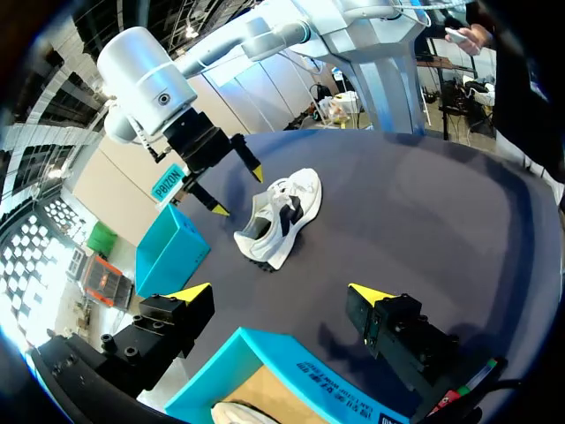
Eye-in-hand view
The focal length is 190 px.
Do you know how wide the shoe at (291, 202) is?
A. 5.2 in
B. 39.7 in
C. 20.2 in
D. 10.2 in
A.
